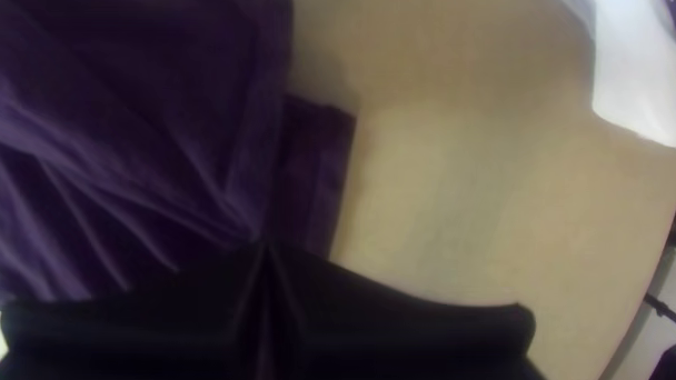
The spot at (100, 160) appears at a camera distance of 17.1 cm.
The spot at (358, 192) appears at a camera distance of 22.5 cm.
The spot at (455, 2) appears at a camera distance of 20.5 cm.
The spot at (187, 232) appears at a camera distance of 19.4 cm.
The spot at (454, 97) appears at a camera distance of 21.7 cm.
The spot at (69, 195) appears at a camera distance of 18.8 cm.
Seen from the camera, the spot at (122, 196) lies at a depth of 18.5 cm.
